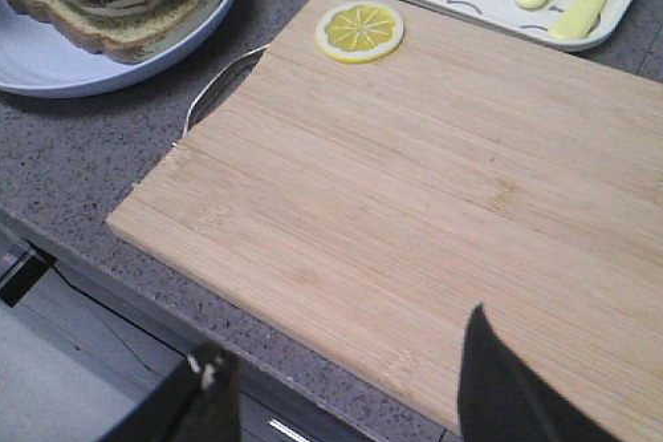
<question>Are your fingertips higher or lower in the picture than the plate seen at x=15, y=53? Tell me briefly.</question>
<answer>The fingertips are lower in the picture.</answer>
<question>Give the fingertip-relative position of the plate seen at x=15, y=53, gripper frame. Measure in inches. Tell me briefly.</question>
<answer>It's 9.2 inches to the left, 0.3 inches up and 15.0 inches forward.</answer>
